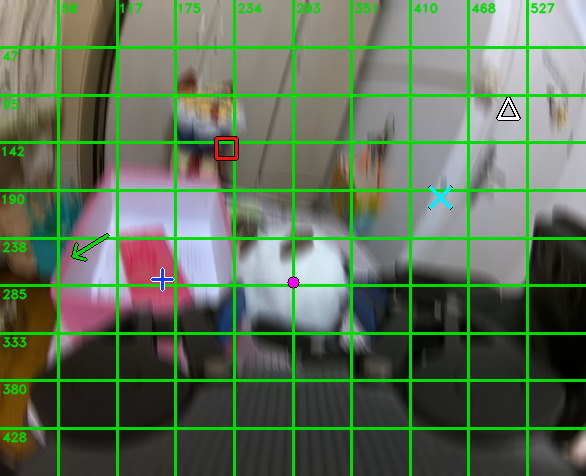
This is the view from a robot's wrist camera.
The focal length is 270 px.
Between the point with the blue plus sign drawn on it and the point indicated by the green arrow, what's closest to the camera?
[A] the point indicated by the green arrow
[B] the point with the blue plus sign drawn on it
A
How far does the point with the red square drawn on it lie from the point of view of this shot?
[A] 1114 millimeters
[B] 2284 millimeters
A
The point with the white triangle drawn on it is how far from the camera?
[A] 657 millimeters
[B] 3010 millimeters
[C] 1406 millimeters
A
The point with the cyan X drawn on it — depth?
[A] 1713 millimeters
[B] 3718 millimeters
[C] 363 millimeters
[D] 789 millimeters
D
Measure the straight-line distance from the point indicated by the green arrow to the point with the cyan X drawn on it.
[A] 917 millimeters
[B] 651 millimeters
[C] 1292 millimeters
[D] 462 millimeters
A
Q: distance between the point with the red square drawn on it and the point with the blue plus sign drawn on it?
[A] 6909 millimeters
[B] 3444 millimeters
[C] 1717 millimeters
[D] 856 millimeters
D
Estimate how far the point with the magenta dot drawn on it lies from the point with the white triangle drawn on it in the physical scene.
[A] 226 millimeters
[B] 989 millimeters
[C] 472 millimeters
B
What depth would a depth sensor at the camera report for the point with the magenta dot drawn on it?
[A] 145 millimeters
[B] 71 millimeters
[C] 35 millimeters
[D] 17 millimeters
A
